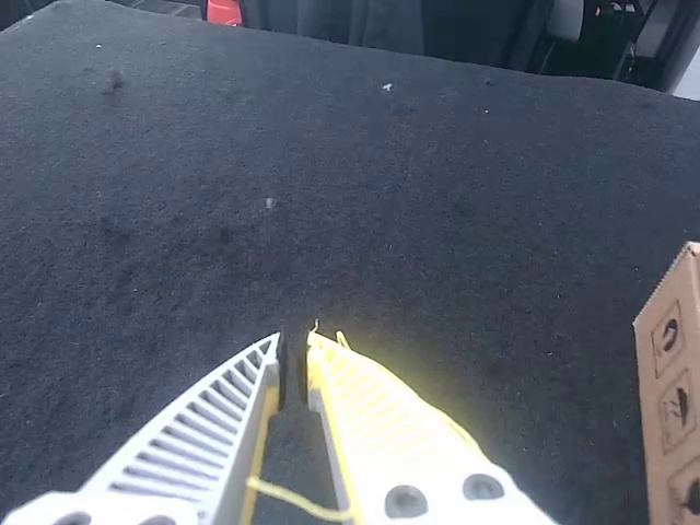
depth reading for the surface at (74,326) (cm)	26
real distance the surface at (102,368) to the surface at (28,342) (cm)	4
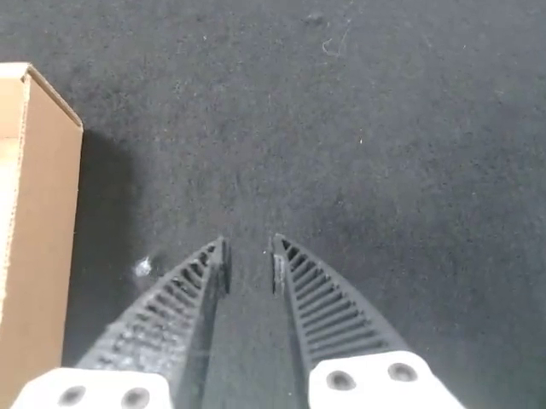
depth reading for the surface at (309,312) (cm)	10
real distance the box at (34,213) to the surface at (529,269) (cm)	21
